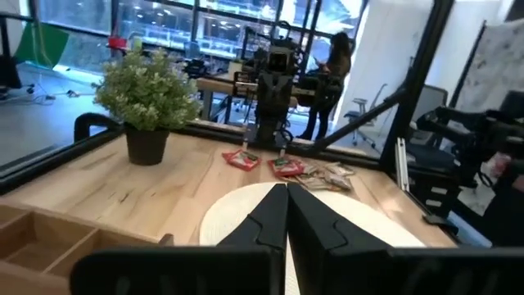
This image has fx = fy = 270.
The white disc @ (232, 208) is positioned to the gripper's left.
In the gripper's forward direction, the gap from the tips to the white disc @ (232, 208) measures 29 centimetres.
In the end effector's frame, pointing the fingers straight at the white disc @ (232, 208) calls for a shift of 7 centimetres left and 19 centimetres down.
